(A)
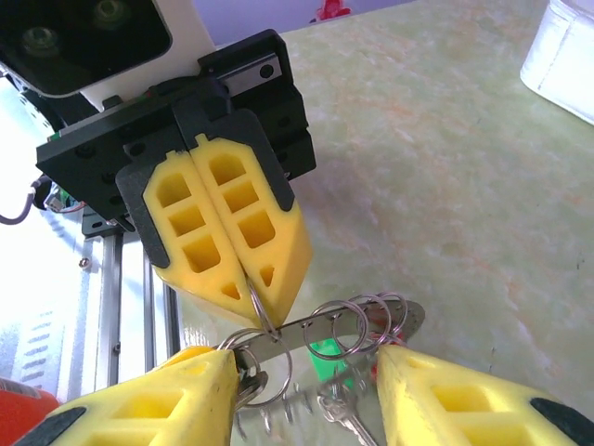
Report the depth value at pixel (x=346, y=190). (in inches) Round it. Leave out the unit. 15
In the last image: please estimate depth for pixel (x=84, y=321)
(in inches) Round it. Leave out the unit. 12
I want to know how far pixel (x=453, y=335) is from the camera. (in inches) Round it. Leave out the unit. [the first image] 11
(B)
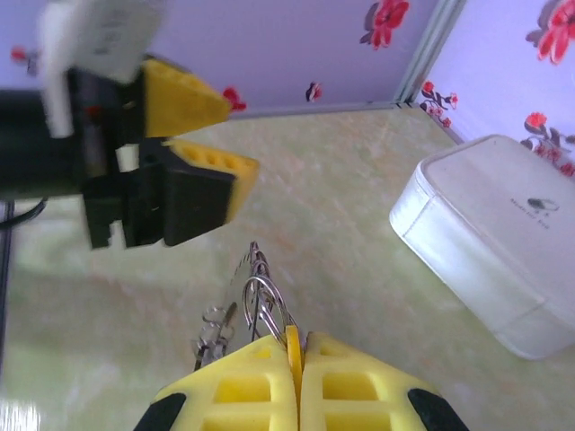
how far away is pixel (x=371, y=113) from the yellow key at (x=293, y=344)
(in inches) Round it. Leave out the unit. 26
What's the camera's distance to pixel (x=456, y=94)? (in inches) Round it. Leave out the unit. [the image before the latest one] 18
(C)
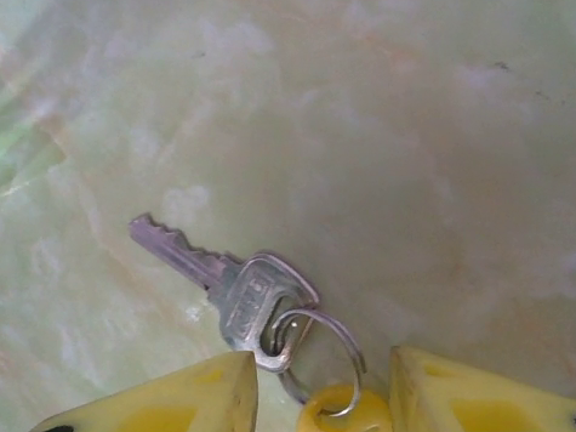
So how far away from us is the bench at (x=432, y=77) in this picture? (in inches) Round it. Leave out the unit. 3
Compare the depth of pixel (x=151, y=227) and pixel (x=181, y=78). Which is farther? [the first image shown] pixel (x=181, y=78)
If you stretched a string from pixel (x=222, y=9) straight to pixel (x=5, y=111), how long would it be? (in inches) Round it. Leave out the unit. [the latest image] 3
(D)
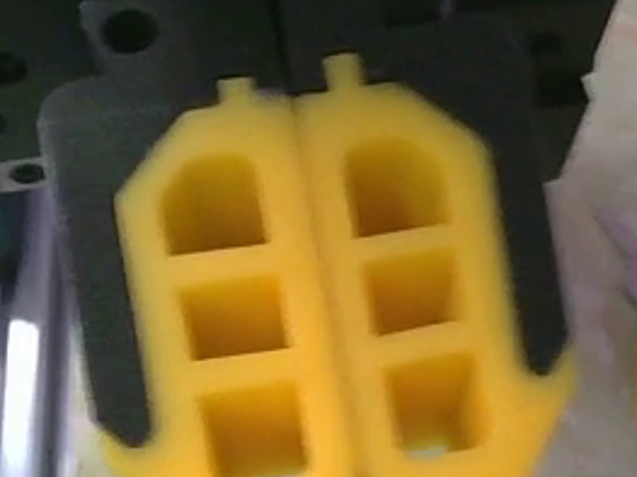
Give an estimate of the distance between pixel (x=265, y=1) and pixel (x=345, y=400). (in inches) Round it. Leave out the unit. 2
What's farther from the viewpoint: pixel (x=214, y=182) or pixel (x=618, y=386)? pixel (x=618, y=386)
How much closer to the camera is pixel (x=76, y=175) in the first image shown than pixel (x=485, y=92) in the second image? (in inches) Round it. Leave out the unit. 20
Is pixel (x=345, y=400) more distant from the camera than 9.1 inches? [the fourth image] no
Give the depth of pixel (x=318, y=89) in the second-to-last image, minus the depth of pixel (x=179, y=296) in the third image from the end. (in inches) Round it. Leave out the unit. -10
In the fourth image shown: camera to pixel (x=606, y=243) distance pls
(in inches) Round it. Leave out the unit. 14
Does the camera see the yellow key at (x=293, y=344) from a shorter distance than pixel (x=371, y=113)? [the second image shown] yes
